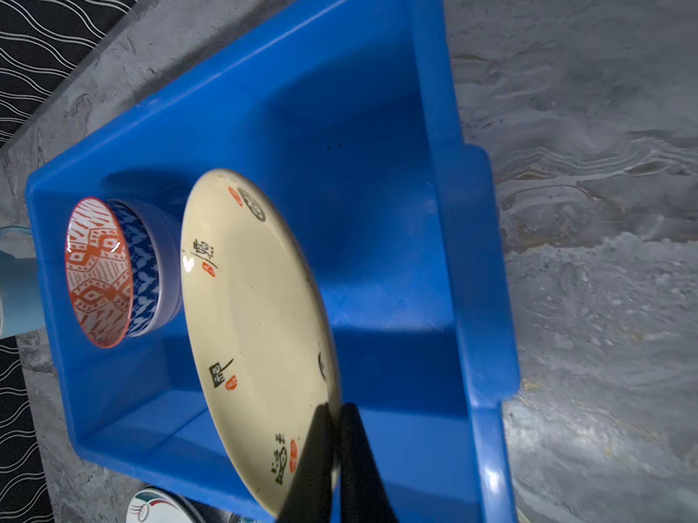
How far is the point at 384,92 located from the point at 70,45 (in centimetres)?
46.6

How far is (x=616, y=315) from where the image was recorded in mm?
174

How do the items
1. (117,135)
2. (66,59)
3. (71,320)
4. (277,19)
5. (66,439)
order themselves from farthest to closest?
1. (66,439)
2. (66,59)
3. (71,320)
4. (117,135)
5. (277,19)

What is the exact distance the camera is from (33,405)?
0.54 m

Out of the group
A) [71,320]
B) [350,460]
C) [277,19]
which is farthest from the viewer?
[71,320]

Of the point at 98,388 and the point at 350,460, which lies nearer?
the point at 350,460

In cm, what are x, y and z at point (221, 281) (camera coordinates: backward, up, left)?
(-17.8, -1.2, 7.9)

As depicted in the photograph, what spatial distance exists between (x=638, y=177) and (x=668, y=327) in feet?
0.25

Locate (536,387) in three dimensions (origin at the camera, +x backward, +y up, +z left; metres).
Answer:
(-0.195, -0.076, -0.119)

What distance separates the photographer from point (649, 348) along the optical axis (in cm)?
17.0

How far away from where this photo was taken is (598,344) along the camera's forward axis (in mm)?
179

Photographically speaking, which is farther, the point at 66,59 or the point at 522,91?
the point at 66,59

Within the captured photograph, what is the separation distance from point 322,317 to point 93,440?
12.38 inches

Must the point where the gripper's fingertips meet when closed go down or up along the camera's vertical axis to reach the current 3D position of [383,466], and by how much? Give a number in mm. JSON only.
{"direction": "down", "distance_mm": 68}

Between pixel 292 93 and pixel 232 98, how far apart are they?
36 mm

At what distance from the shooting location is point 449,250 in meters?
0.11

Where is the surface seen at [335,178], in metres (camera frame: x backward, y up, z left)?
(-0.228, 0.061, 0.012)

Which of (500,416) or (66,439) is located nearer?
(500,416)

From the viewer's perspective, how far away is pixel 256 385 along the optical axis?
0.17 m

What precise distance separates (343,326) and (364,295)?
0.03m

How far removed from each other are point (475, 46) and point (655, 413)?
224 millimetres

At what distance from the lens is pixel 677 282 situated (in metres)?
0.16

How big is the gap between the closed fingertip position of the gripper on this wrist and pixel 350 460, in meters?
0.03

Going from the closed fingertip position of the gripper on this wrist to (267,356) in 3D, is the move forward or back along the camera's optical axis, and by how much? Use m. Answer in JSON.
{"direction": "forward", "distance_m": 0.062}

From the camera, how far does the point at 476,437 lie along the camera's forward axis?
117mm

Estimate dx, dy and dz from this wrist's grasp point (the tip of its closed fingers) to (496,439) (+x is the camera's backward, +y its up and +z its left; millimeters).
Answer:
(-18, -14, -60)

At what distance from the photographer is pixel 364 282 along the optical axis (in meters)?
0.23
